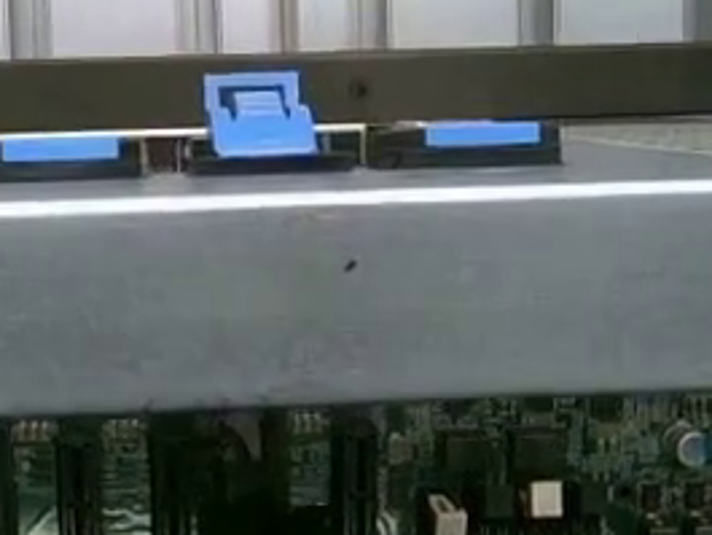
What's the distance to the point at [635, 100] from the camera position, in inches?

9.6 in

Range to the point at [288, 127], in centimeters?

11.2 cm

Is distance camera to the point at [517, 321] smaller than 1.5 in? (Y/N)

N

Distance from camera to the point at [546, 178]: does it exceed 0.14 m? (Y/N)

N

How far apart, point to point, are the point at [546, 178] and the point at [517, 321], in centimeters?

1.3 cm

